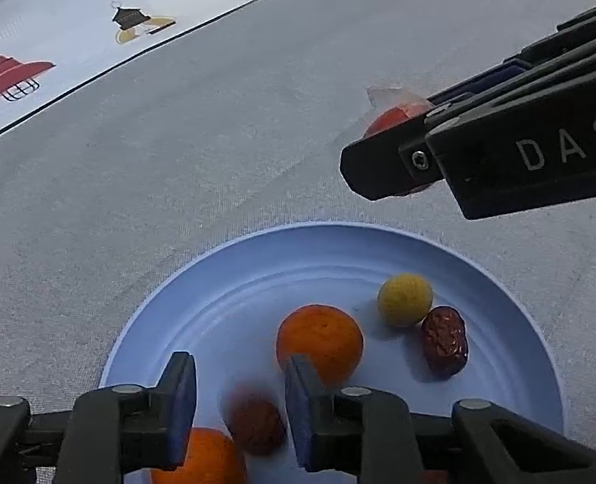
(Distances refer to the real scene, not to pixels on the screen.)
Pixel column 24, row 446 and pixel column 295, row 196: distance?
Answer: 0.259 m.
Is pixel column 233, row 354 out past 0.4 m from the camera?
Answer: No.
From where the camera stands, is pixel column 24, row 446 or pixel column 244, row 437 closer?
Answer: Pixel column 24, row 446.
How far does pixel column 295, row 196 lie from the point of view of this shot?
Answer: 0.331 m.
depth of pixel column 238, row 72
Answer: 0.428 m.
